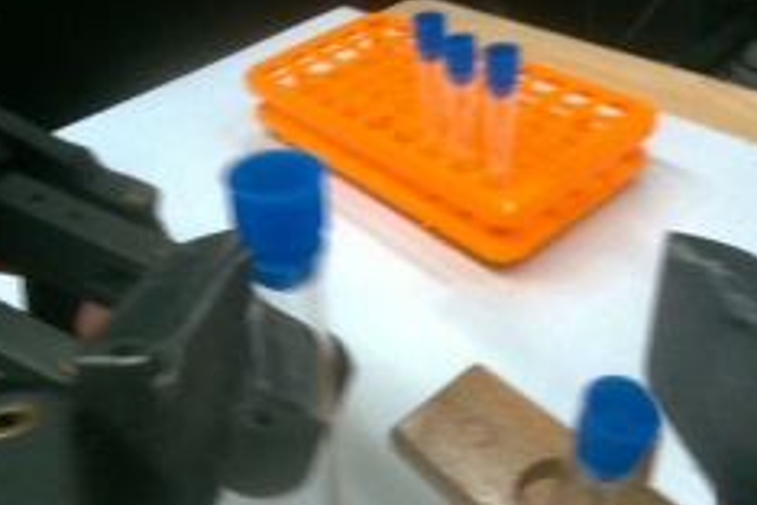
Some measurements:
Prompt: If a lamp at the camera lit two equally pale objects, which would get more light, the blue-capped test tube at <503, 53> or the blue cap at <279, 173>?
1) the blue-capped test tube
2) the blue cap
Response: 2) the blue cap

Prompt: If the blue-capped test tube were moved to the other side of the blue cap at <279, 173>, which way would it travel in the picture, left or right?
1) right
2) left
Response: 2) left

Prompt: Which side of the blue cap at <279, 173>, left or right in the image, would need padding to protect it from a sideways knock against the blue-capped test tube?
1) right
2) left
Response: 1) right

Prompt: Suppose a laser rangefinder on the camera measures both. Which reflection returns sooner, the blue cap at <279, 173> or the blue-capped test tube?
1) the blue-capped test tube
2) the blue cap
Response: 2) the blue cap

Prompt: Suppose a haze effect is added that grows stronger toward the top of the picture; which of the blue cap at <279, 173> or the blue-capped test tube looks hazier?
1) the blue-capped test tube
2) the blue cap
Response: 1) the blue-capped test tube

